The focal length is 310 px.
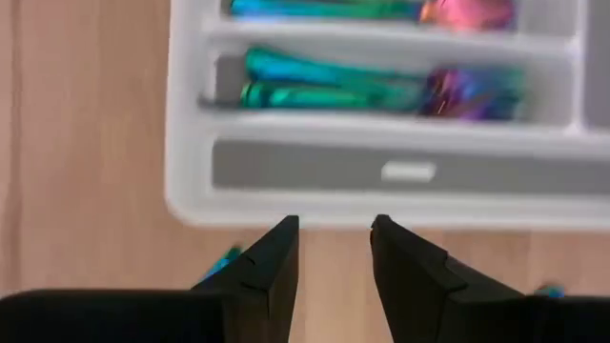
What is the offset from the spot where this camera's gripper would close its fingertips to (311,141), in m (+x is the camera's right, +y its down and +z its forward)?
(-0.007, -0.040, 0.109)

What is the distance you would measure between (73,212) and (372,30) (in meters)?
0.23

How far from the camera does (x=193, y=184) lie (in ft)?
0.66

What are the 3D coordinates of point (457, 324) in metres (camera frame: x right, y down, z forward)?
(0.028, 0.028, 0.055)

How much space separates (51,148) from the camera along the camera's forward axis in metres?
0.20

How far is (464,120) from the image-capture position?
226 mm

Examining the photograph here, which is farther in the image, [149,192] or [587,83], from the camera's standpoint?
[587,83]

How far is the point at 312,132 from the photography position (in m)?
0.21

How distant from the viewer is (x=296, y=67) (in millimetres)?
213

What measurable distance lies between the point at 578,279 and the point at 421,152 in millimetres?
183

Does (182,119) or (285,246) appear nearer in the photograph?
(285,246)

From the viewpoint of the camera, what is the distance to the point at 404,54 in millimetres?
216

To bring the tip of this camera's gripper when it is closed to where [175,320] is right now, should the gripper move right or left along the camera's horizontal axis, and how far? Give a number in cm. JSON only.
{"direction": "left", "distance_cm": 2.5}

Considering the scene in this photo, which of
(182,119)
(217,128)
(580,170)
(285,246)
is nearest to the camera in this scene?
(285,246)

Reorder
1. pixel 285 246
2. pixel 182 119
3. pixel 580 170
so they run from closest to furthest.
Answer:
pixel 285 246 → pixel 182 119 → pixel 580 170

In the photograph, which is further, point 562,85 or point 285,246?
point 562,85

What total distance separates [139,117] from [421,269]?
8.18 inches

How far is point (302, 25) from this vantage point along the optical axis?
19.8 cm

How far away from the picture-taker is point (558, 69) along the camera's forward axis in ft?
0.70

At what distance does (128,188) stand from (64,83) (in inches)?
3.18

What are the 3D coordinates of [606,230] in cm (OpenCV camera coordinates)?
(26.2, 5.0, 26.6)

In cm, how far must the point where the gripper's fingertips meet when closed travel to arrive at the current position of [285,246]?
3.5

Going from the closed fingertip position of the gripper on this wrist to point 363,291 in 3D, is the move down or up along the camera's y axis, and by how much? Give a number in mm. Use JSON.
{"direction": "down", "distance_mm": 72}

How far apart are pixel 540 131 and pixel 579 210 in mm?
94

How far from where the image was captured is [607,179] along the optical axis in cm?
25.8

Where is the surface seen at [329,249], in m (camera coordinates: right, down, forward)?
(0.018, 0.057, 0.230)

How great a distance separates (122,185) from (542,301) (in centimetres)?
23.0
